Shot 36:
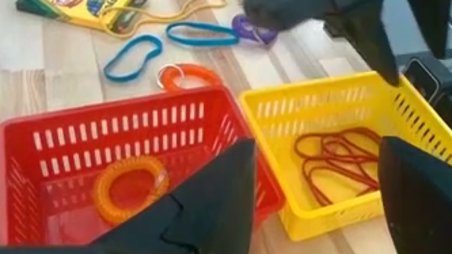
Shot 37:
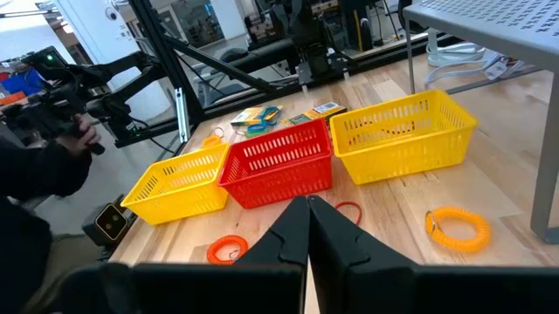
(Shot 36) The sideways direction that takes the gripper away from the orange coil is right.
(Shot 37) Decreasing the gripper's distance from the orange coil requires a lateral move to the right.
